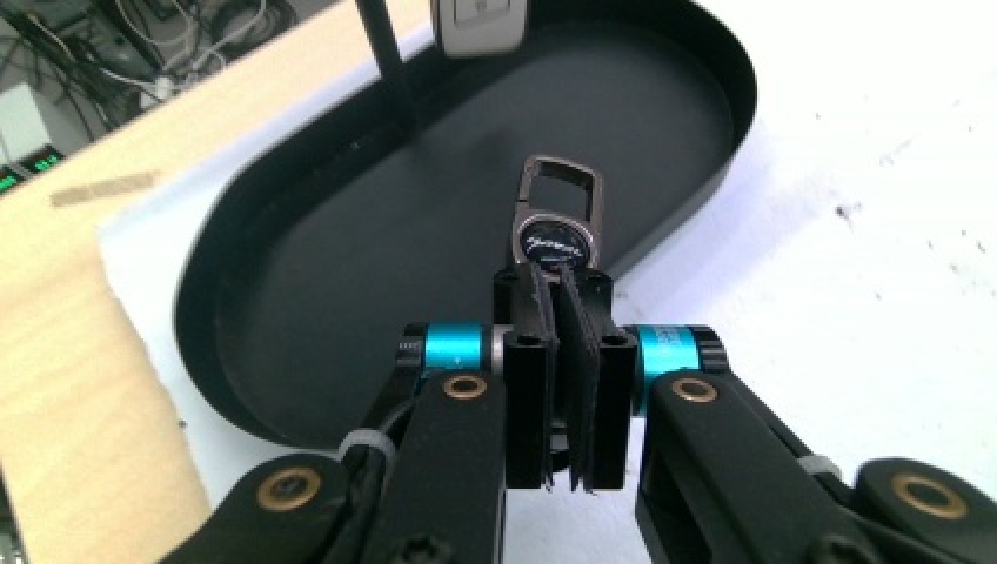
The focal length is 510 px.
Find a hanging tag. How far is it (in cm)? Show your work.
Position in the image: (471, 27)
Endpoints: (433, 29), (525, 29)
Span in pixels = 525 - 433 = 92 px
Actual span ~ 3.6 cm
Depth = focal length * actual span / span in pixels = 510 * 3.6 / 92 = 20.0 cm
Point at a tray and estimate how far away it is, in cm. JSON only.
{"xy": [292, 309], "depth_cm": 24.3}
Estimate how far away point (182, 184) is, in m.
0.284
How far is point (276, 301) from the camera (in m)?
0.245
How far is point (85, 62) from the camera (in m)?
1.127
